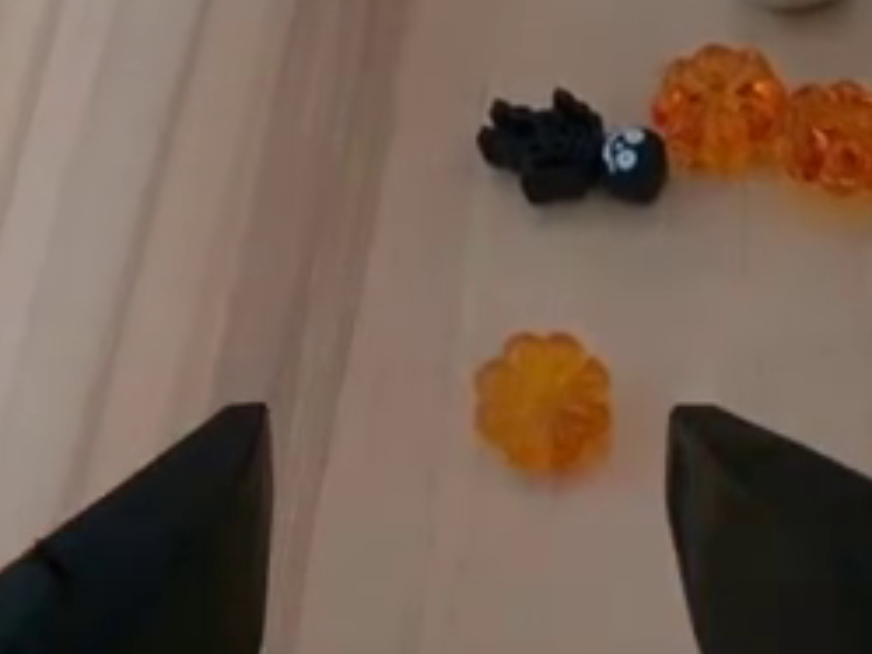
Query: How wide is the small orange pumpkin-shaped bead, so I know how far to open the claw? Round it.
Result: 2 cm wide.
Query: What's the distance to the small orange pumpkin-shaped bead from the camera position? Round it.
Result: Maybe 19 cm.
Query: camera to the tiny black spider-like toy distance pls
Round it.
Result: Maybe 21 cm.
